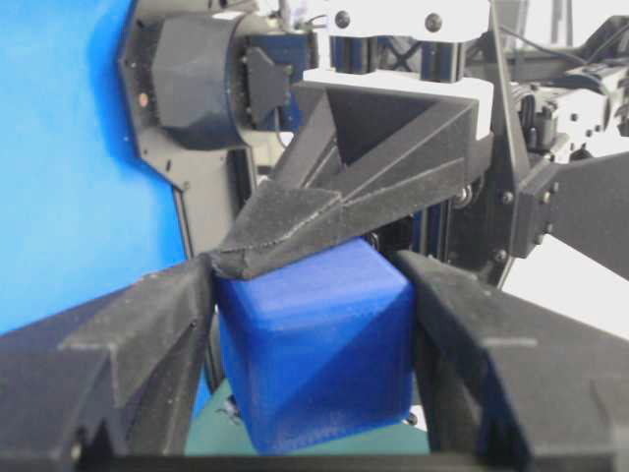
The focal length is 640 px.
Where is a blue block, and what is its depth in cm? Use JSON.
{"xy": [317, 331], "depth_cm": 13.6}
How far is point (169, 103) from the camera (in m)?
0.570
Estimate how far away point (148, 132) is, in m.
0.567
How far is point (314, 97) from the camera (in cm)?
21.4
